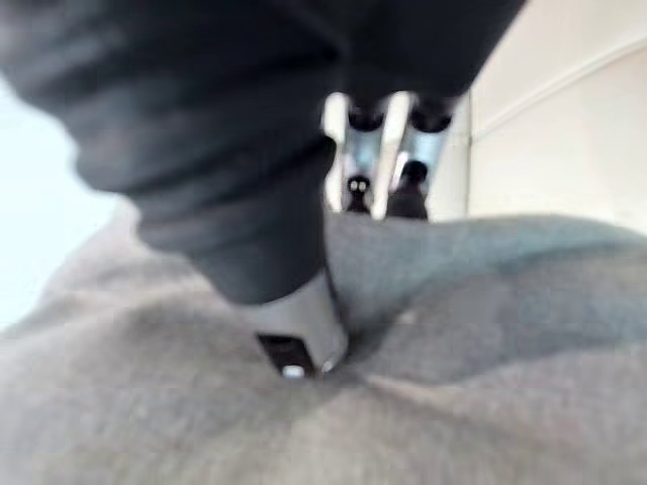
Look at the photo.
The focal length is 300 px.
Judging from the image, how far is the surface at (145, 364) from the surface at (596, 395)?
That's roughly 13.1 cm.
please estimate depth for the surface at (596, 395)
Its depth is about 8.1 cm.
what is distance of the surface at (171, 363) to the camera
The surface at (171, 363) sits about 9.7 cm away.
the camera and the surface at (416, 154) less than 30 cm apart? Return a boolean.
true
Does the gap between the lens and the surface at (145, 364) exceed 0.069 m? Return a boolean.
true
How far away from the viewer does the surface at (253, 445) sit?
It's roughly 8.3 cm from the lens.
